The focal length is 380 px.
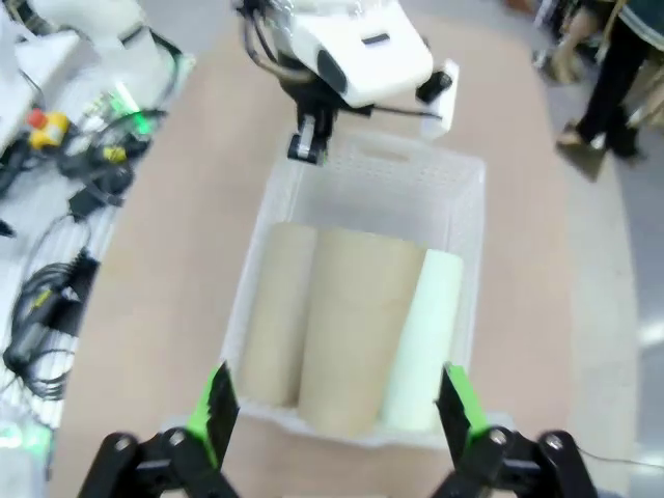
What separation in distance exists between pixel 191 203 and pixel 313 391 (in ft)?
0.94

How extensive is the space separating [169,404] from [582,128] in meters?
1.97

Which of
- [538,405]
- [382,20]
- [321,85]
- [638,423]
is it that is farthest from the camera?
[638,423]

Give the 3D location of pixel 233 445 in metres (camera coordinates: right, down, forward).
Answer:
(-0.104, 0.189, 0.342)

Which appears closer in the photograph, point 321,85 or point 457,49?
point 321,85

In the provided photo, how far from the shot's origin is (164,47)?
2.267 ft

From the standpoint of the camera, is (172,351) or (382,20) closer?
(382,20)

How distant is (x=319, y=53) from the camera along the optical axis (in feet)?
0.67

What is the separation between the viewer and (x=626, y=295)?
132.5 cm

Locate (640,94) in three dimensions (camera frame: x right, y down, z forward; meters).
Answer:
(1.618, -0.876, 1.382)

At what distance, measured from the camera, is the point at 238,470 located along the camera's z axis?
0.33m

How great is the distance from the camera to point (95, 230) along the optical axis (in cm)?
57.6

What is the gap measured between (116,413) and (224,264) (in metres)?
0.21

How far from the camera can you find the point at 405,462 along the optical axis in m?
0.34

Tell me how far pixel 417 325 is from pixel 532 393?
18.8 centimetres

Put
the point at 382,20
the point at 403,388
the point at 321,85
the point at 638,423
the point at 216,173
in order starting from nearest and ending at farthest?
the point at 382,20 → the point at 321,85 → the point at 403,388 → the point at 216,173 → the point at 638,423

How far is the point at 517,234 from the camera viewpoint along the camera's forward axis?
0.43 m

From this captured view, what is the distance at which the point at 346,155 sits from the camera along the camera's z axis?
41.1 cm

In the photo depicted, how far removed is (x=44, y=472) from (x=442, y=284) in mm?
669

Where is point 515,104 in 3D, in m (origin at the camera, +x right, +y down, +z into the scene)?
(0.286, -0.248, 0.519)

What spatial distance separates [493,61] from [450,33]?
0.10 meters

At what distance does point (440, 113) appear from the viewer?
25.6cm

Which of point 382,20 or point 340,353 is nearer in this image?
point 382,20
